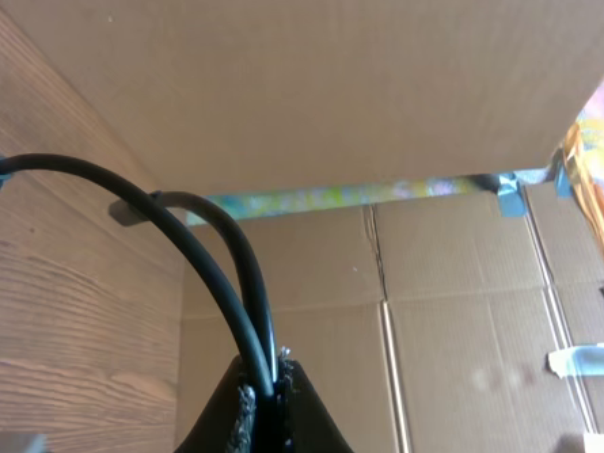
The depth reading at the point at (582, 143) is 957 mm.
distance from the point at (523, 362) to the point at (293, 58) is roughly 661 mm
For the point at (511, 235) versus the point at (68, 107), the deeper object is the point at (511, 235).
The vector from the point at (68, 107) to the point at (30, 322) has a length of 295 mm.
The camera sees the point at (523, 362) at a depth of 816 mm.
